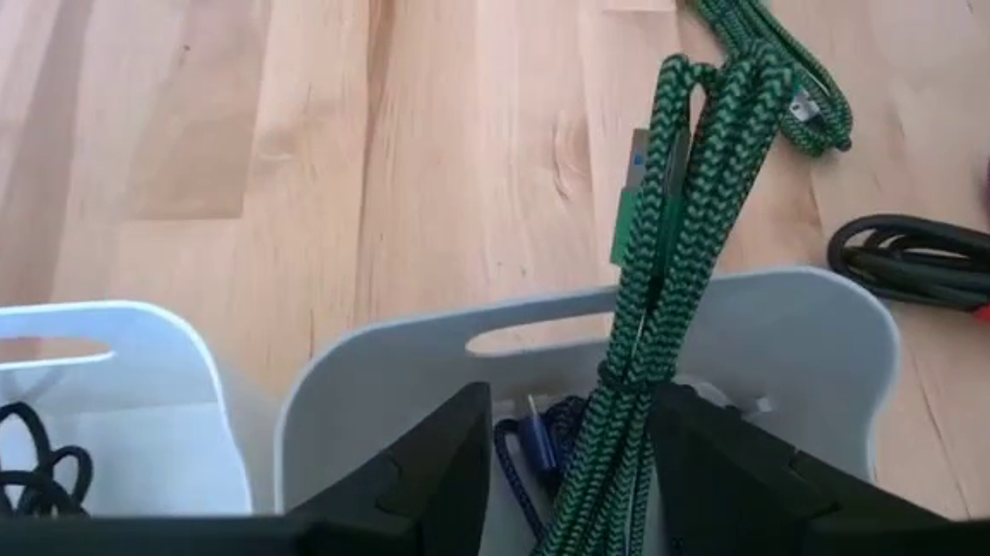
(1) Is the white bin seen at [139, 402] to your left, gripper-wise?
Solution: yep
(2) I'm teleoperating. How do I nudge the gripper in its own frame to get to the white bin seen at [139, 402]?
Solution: left by 13.6 cm; down by 3.4 cm; forward by 6.2 cm
